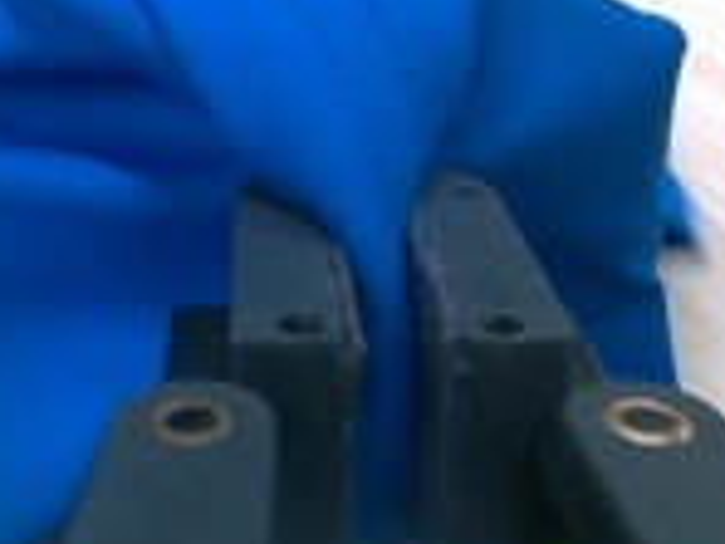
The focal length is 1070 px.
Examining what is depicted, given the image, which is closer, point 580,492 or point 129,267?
point 580,492

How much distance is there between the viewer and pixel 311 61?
97 millimetres

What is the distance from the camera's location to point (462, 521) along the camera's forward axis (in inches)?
3.14

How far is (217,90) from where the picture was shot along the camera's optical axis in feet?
0.315

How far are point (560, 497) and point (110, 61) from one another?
6.1 cm

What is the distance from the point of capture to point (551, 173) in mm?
139

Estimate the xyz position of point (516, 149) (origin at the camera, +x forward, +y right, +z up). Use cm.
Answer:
(13.4, 1.9, 1.5)

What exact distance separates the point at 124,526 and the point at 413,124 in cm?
5.7

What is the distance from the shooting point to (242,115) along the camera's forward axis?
0.315 ft

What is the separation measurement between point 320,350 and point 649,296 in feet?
0.298

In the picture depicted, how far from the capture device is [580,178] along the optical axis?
0.141 meters

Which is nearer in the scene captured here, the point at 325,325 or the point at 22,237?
the point at 325,325

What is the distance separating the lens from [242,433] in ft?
0.224

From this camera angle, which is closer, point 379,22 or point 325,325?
point 325,325

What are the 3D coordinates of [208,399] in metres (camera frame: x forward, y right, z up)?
(0.071, -0.010, -0.008)

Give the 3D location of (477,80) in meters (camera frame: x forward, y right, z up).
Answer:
(0.125, 0.013, 0.022)

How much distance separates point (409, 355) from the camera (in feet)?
0.309

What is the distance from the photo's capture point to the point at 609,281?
153 mm

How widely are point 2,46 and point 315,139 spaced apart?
35 millimetres
